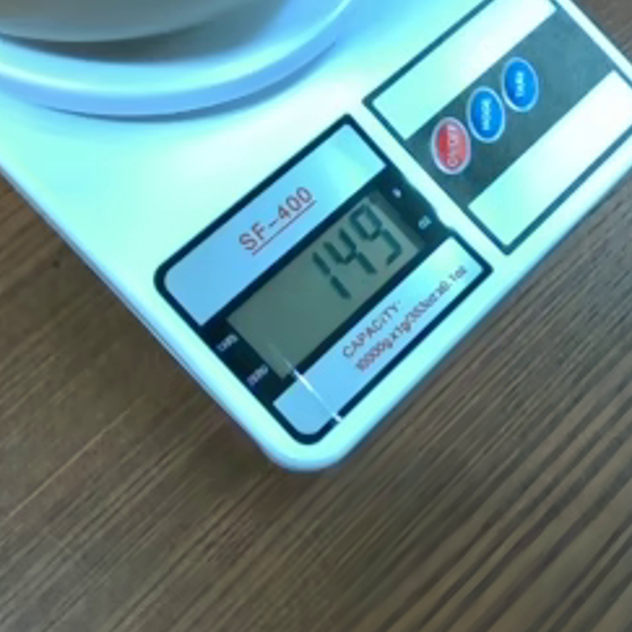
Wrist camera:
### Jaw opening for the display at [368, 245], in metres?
0.019 metres wide.

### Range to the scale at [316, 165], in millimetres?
Around 214 millimetres.

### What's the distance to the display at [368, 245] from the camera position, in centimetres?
The depth is 21.3 centimetres.

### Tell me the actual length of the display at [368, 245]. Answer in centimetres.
I'd say 4.9 centimetres.

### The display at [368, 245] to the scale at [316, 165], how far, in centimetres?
It's about 2.4 centimetres.

